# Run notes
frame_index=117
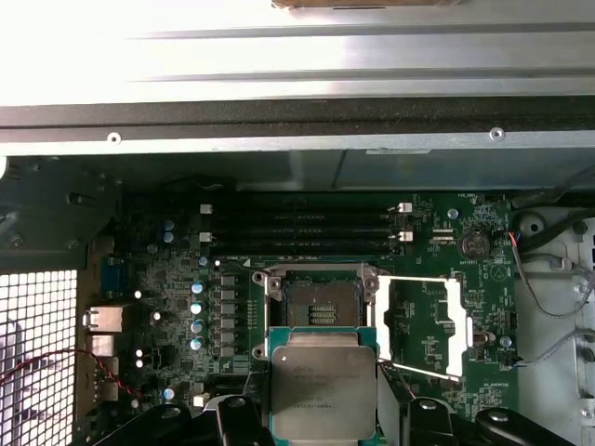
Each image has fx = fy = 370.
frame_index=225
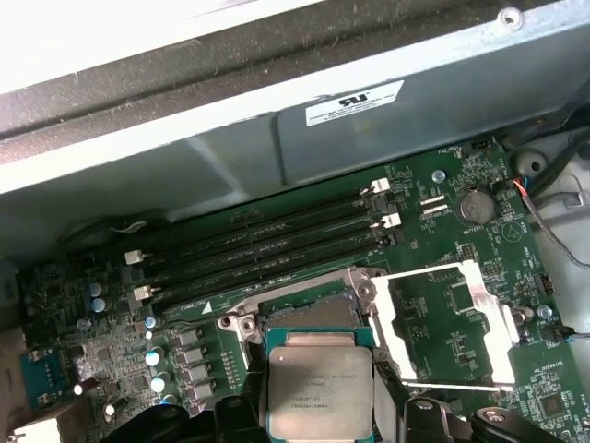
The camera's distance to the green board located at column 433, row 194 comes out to 220 mm.
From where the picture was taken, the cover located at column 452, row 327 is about 214 mm away.
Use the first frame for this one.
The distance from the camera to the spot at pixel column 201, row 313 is 276 mm.
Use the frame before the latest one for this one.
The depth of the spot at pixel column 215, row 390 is 264 mm.
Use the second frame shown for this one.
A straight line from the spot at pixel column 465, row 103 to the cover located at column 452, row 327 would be 129 mm long.
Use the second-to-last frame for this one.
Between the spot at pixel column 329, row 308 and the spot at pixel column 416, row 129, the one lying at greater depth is the spot at pixel column 329, row 308.
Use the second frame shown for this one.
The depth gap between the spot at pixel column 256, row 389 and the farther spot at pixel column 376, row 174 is 92 mm.
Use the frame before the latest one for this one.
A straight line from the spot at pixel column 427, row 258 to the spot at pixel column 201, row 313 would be 174 mm long.
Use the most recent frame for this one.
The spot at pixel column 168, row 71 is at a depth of 70 mm.
